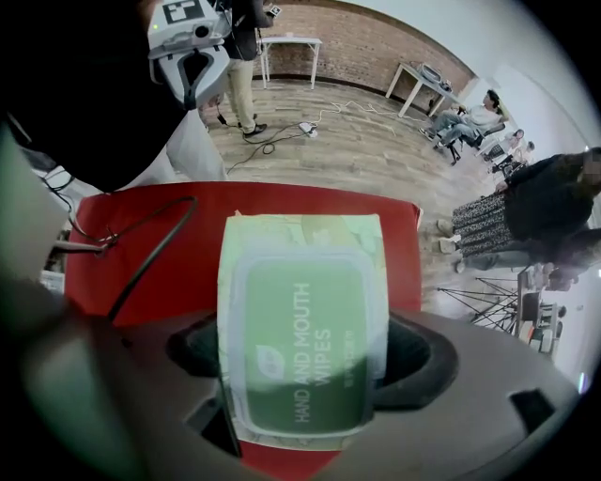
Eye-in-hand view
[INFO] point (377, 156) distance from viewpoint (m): 1.275
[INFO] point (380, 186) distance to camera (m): 1.169
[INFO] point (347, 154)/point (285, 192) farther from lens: point (347, 154)
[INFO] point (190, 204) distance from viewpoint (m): 0.218
